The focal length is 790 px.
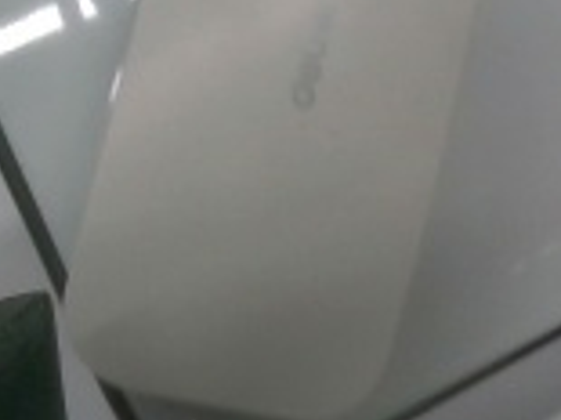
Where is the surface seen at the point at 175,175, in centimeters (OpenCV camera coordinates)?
(-2.0, -0.6, 15.6)

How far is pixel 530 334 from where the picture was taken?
0.188 meters

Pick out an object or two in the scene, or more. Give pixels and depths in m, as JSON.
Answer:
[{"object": "eraser", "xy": [291, 114], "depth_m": 0.159}]

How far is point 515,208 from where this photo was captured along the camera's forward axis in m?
0.186

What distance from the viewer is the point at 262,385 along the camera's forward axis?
6.07 inches

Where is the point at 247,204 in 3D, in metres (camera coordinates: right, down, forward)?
(-0.006, -0.001, 0.157)

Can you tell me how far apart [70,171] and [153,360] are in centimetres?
4.1

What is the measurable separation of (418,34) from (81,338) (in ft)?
0.300

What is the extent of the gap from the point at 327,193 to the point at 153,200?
3.4cm

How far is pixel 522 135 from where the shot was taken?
0.186 m

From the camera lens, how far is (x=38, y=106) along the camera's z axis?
15.7cm

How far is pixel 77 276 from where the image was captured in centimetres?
15.6

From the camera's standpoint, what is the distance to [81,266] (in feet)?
0.511

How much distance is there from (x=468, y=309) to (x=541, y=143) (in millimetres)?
44

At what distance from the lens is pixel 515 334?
0.186 metres
